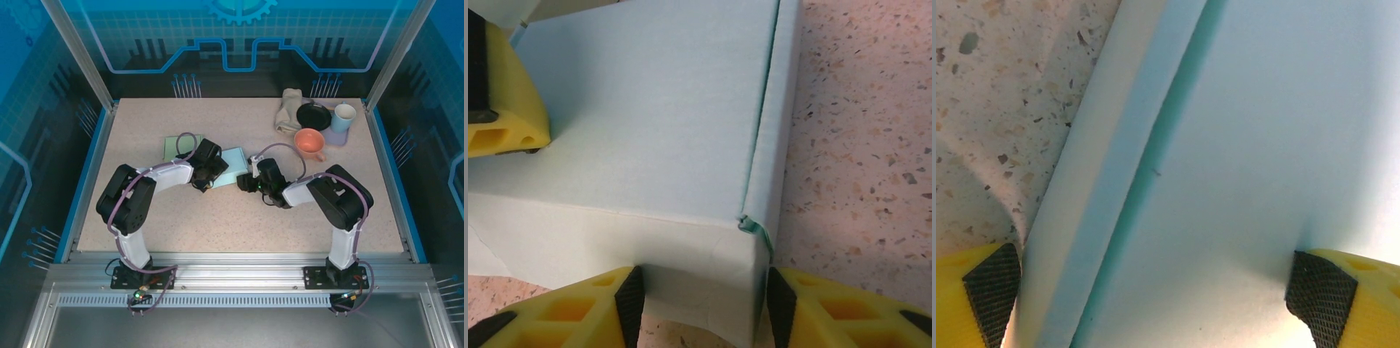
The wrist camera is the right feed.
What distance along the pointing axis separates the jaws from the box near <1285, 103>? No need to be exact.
The box near <1285, 103> is 1cm ahead.
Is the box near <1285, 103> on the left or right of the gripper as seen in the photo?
My answer: right.
